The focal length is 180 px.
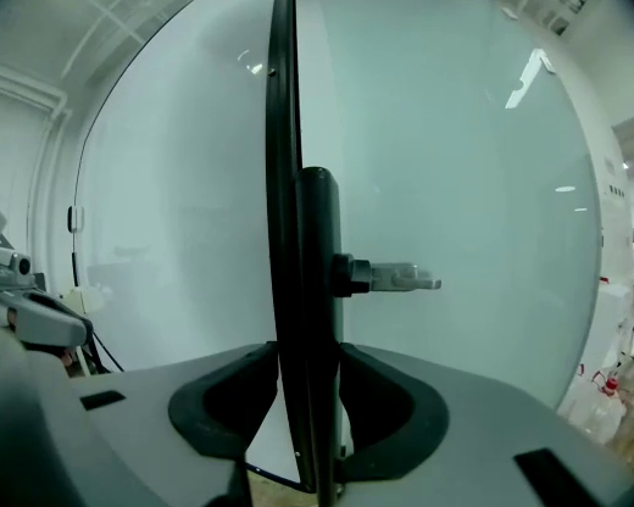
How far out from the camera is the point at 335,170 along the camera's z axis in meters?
0.477

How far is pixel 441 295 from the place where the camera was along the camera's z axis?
0.422 metres

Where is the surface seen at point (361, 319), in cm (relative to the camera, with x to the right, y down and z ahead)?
(12.6, 18.7, 49.7)

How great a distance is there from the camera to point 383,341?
48.0cm

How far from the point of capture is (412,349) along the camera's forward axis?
454mm

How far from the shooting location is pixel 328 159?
1.521 ft

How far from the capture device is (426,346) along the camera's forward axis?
17.38 inches

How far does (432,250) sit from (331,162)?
34.9cm

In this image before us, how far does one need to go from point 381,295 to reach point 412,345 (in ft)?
0.568

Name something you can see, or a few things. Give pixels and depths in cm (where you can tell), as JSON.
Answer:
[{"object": "stand post", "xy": [318, 245]}, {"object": "locking knob", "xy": [384, 277], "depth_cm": 46.3}]

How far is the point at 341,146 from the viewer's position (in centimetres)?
48.2

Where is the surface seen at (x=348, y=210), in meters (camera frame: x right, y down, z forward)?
(0.085, -0.117, 0.490)

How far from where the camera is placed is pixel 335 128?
478mm
